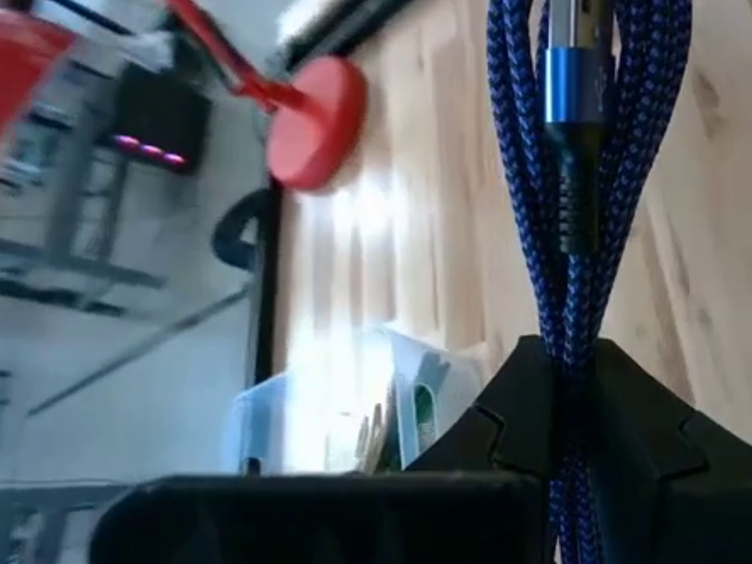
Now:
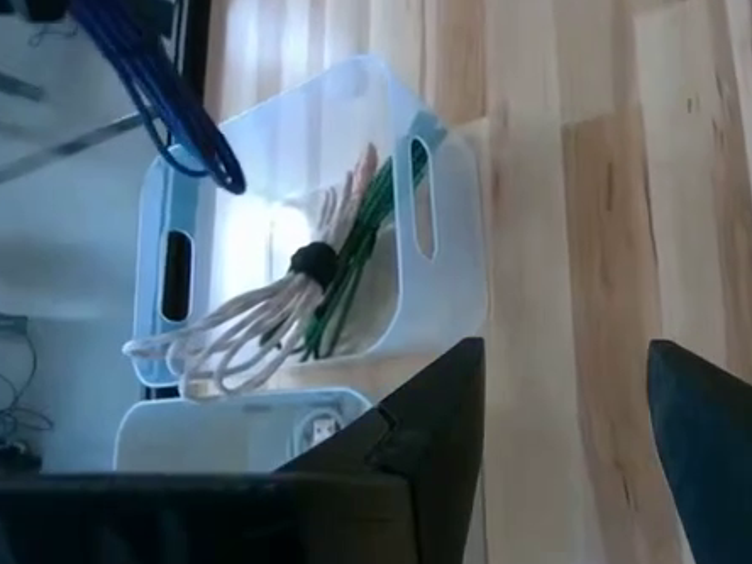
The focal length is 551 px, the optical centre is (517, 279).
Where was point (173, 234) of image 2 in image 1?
[249, 459]
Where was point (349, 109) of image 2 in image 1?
[383, 334]
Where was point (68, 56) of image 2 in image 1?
[185, 247]
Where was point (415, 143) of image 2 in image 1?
[419, 389]
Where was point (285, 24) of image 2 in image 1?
[333, 263]
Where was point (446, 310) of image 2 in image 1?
hidden
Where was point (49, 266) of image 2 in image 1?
[165, 434]
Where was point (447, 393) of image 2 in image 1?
on the gripper
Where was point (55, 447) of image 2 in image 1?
out of view
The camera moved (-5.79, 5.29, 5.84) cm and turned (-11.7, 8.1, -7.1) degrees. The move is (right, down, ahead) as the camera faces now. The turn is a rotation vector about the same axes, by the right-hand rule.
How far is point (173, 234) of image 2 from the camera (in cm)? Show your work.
Same point in image 1: (249, 459)
Lens distortion: small
Corrected for the turn = (249, 459) rotated by (11.7, -8.1, 7.1) degrees = (144, 310)
Disparity in y = 310 - 234 = 76 px
Pixels from centre = 310 - 279 = 31 px
Depth = (focal length * move down - pixels from centre * move ahead) / disparity = (551 * 5.29 - 31 * 5.84) / 76 = (2914.79 - 181.04) / 76 = 2733.75 / 76 = 36.0 cm
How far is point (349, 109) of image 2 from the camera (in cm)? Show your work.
Same point in image 1: (383, 334)
Lens distortion: small
Corrected for the turn = (383, 334) rotated by (11.7, -8.1, 7.1) degrees = (297, 198)
Disparity in y = 198 - 109 = 89 px
Pixels from centre = 198 - 279 = -81 px
Depth = (focal length * move down - pixels from centre * move ahead) / disparity = (551 * 5.29 - (-81) * 5.84) / 89 = (2914.79 - (-473.04)) / 89 = 3387.83 / 89 = 38.1 cm
